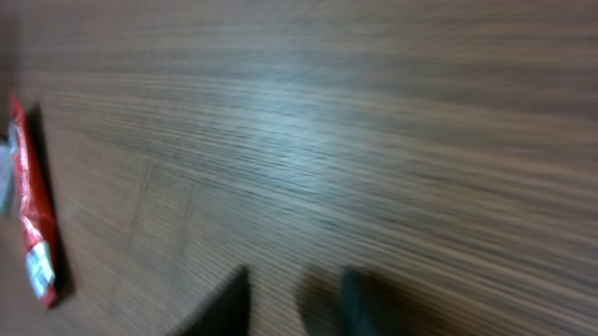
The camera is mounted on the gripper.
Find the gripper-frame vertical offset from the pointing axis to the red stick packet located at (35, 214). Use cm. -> Down by 3.3 cm.
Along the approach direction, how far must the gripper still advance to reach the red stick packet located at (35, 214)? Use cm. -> 8.5 cm.
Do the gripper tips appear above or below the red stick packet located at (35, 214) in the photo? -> Below.
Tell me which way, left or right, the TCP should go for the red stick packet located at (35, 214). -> Left.
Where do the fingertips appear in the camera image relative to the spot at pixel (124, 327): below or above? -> Above.
